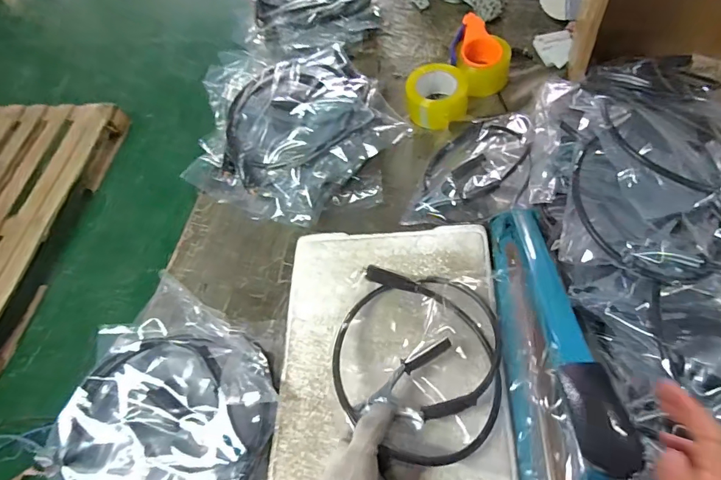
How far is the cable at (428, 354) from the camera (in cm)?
50.5
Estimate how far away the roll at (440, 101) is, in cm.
79.9
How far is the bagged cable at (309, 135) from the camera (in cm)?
73.5
